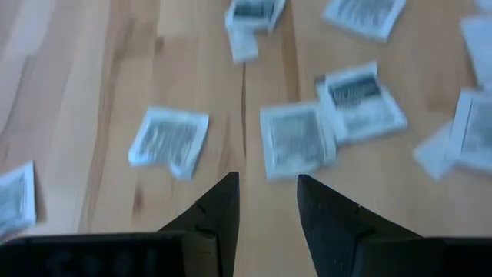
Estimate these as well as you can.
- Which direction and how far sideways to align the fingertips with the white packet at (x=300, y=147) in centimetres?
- 2.7 centimetres right
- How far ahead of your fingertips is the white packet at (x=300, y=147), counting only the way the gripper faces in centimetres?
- roughly 7.1 centimetres
